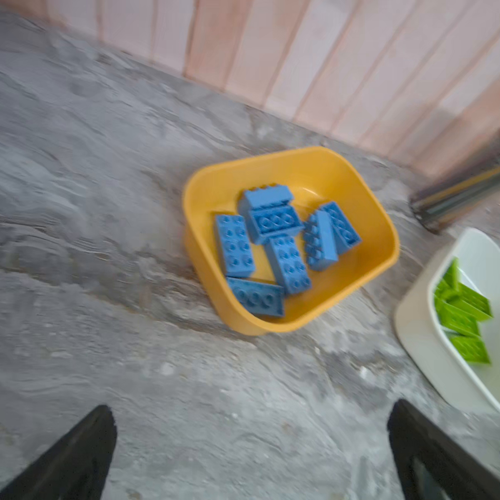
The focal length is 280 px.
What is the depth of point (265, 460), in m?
0.242
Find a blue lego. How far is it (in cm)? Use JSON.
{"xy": [285, 261], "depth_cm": 31.3}
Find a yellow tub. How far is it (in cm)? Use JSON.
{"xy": [316, 172], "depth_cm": 38.2}
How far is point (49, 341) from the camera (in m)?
0.219
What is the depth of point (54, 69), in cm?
33.3
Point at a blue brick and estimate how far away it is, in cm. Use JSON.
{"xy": [238, 264], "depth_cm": 28.2}
